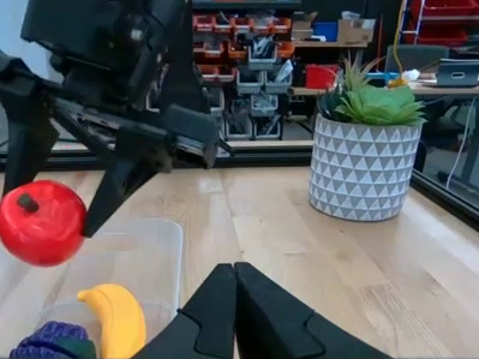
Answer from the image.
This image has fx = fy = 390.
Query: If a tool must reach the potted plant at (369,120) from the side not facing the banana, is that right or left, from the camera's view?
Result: right
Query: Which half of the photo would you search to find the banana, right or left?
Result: left
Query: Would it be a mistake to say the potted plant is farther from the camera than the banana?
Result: no
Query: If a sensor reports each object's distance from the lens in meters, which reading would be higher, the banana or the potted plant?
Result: the potted plant
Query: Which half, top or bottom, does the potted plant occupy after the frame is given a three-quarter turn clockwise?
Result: top
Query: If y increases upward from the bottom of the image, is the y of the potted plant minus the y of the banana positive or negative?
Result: positive
